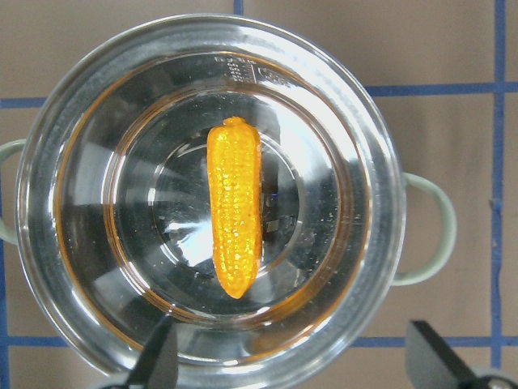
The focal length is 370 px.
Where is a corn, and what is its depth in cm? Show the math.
Position in the image: (232, 142)
Opposite edges: (233, 117), (235, 298)
Span in pixels = √((235 − 233)² + (298 − 117)²) = 181 px
Actual span ≈ 13.7 cm
Distance = focal length × actual span ÷ span in pixels = 370 × 13.7 ÷ 181 = 28.0 cm
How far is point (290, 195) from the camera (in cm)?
31.7
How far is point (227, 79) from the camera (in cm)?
28.0
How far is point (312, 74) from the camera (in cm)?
22.5
